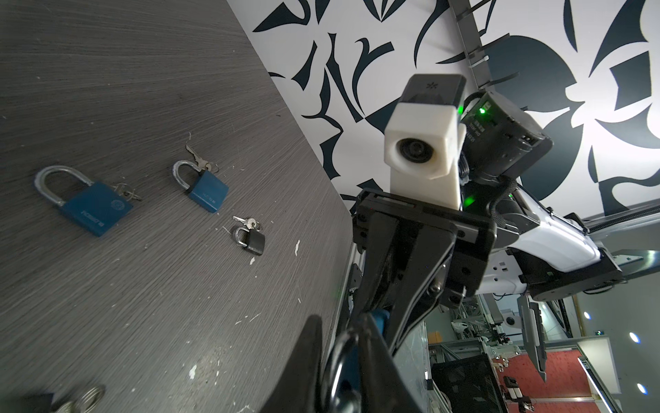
Depth estimate for the surface at (257,123), please. [cm] Format: JSON
Answer: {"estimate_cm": 47.5}
Depth estimate for the surface at (335,31), please. [cm] Format: JSON
Answer: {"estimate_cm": 57.5}
Depth estimate for the surface at (376,378), please. [cm] Format: JSON
Answer: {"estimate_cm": 6.5}
Depth estimate for the surface at (71,175), please. [cm] Format: JSON
Answer: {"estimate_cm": 21.0}
Depth estimate for the surface at (587,236), please. [cm] Format: JSON
Answer: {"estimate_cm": 34.4}
Depth estimate for the surface at (343,77), please. [cm] Format: JSON
Answer: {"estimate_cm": 61.7}
Work out how far the surface at (99,177) is from the camera's viewpoint. [cm] Format: JSON
Answer: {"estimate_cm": 22.6}
Distance of the surface at (71,175) relative to the surface at (343,77) (cm)? Format: JSON
Answer: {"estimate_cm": 55.8}
